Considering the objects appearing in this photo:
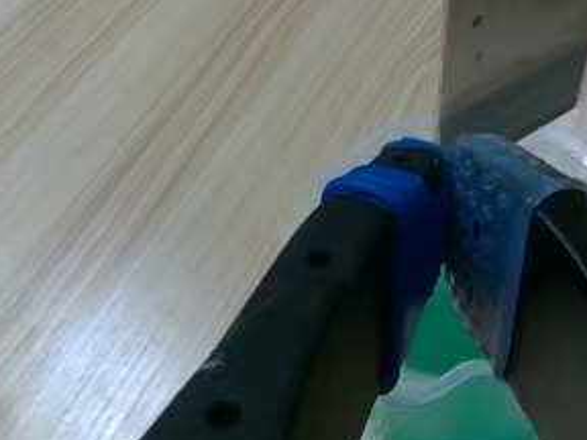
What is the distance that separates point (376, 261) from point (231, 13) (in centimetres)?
37.8

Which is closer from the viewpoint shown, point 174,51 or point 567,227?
point 567,227

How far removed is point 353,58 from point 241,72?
59 mm

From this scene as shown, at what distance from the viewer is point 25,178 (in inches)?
15.15

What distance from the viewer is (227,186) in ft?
1.195

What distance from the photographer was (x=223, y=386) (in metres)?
0.074

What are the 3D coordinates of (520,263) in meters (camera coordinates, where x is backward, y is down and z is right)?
(-0.101, 0.006, 0.029)

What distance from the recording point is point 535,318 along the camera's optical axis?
0.102 meters

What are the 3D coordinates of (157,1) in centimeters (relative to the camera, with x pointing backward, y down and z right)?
(-46.8, -12.8, -7.9)

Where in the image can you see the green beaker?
(457, 402)

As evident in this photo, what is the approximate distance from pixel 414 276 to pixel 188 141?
0.929 ft

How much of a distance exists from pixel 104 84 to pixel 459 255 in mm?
333

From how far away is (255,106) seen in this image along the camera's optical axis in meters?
0.396

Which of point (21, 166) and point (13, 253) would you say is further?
point (21, 166)

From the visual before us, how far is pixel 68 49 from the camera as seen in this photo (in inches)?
17.57

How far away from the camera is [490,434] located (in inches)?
9.73

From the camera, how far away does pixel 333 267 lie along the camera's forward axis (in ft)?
0.302

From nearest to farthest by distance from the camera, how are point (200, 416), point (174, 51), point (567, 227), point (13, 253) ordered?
point (200, 416)
point (567, 227)
point (13, 253)
point (174, 51)
